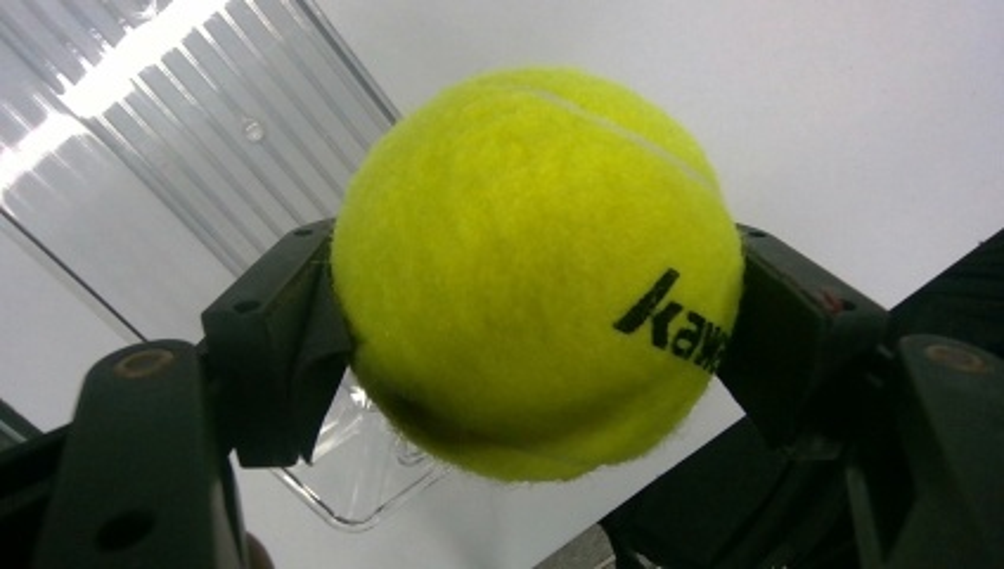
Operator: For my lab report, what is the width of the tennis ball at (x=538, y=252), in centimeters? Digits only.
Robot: 5.2
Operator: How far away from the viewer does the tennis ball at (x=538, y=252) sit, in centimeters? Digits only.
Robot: 5.4
